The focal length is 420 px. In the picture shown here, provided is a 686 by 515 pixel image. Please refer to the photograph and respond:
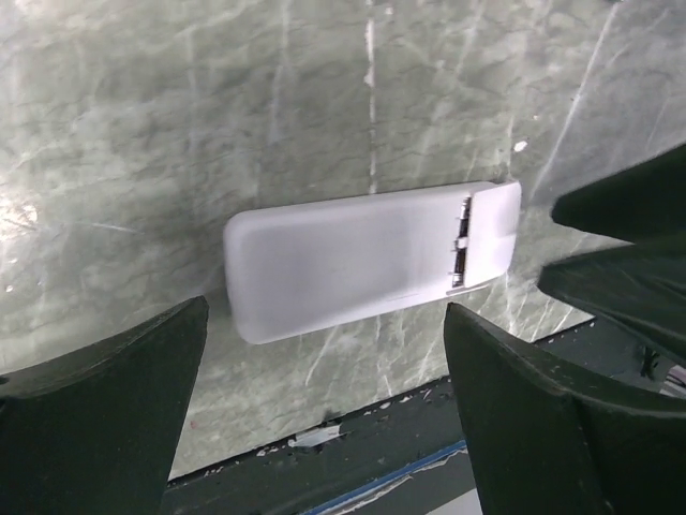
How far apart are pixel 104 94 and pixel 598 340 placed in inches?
13.57

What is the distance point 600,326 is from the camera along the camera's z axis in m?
0.309

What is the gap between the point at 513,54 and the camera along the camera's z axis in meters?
0.188

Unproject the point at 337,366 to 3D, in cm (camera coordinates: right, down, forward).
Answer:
(-0.2, 5.5, 21.6)

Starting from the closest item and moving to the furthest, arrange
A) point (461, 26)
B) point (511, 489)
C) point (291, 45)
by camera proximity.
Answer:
point (511, 489)
point (291, 45)
point (461, 26)

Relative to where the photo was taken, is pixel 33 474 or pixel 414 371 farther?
pixel 414 371

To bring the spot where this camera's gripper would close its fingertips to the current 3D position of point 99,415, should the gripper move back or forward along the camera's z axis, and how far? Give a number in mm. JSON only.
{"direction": "back", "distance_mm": 66}

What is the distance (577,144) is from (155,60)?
21.1 centimetres

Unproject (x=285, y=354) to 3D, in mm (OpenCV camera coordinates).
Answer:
(-27, 45, 199)

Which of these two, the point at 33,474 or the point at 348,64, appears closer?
the point at 33,474

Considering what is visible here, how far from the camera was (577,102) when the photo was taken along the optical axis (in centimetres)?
21.5

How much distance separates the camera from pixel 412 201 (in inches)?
6.86

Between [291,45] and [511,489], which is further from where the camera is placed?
[291,45]

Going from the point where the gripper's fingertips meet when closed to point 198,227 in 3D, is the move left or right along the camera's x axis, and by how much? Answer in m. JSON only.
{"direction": "left", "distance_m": 0.048}

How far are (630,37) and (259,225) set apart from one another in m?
0.215

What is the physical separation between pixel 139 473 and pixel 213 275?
0.082 m

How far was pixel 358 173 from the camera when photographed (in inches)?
7.02

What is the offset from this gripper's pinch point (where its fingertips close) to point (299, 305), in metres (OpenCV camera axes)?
(-0.011, 0.001, 0.021)

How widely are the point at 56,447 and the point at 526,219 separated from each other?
0.229 meters

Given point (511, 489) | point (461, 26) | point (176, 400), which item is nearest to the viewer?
point (511, 489)

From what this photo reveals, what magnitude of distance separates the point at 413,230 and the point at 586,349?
0.219 meters

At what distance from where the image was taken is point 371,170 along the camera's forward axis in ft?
0.591

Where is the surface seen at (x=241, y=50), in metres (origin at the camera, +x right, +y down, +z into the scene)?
(-0.034, -0.071, 0.142)

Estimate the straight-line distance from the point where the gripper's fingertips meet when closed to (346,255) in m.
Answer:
0.030

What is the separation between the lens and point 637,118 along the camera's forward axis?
0.786 feet

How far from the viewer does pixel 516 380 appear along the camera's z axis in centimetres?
8.7

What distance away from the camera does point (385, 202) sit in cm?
17.0
